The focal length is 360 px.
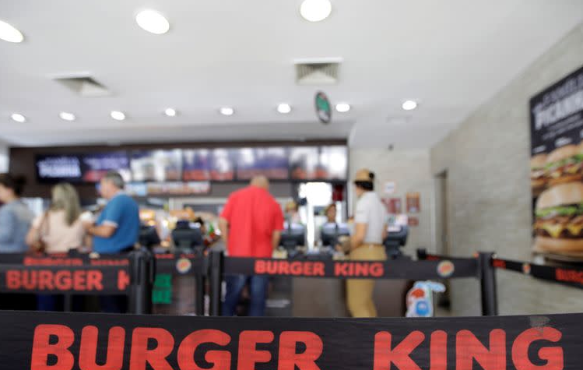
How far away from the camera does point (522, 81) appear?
3112 mm

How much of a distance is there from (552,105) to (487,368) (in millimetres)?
2573

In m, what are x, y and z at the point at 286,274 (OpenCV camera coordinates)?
(-0.03, 0.55, 2.22)

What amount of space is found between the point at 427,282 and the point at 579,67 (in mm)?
2008

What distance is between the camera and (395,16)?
7.66 ft

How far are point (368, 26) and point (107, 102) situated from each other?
3.11 meters

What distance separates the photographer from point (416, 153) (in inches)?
246

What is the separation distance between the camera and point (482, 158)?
3.93 meters

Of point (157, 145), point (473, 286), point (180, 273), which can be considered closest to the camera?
point (180, 273)

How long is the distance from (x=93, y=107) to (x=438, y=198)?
514 centimetres

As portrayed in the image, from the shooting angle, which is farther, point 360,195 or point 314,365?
point 360,195

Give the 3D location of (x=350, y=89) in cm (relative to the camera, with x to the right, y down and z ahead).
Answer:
(60, -96, 365)

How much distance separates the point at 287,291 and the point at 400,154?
385cm

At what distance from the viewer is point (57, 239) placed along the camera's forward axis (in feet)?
9.04

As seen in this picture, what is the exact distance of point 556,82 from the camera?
2.59 m

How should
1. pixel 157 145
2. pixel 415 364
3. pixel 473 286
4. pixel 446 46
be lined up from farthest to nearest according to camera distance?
1. pixel 157 145
2. pixel 473 286
3. pixel 446 46
4. pixel 415 364

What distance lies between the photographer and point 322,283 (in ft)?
10.2

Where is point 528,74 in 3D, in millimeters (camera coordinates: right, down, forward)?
(1977, -920, 3007)

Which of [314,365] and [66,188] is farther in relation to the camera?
[66,188]

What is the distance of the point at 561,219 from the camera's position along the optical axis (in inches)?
96.1

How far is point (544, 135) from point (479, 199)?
55.2 inches

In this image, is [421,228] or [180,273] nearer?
[180,273]

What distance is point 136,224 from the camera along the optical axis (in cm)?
273
